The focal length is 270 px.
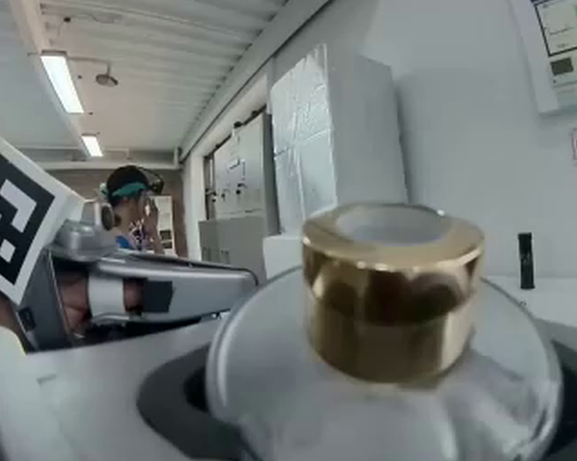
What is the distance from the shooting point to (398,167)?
3.215ft

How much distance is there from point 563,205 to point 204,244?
1649mm

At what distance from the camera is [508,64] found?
0.60 meters

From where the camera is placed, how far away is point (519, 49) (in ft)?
1.82

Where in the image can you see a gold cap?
(391, 293)

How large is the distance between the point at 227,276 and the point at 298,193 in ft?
2.89

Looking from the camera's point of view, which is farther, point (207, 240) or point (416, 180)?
point (207, 240)

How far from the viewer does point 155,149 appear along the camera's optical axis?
15.937 feet

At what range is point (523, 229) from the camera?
2.198ft

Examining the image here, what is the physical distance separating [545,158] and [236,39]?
2479 millimetres

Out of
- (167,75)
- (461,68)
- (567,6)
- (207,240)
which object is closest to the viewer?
(567,6)

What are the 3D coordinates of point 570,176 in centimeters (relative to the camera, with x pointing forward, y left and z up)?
(51.0, -80.9, 13.0)

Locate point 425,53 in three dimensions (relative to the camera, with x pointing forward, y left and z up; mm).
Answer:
(887, -529, 740)

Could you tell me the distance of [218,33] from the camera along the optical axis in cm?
204.7

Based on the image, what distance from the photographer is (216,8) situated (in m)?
1.72

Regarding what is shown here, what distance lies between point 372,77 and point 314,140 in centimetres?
36.1

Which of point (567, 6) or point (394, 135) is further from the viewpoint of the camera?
point (394, 135)

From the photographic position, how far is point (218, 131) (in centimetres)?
348.0
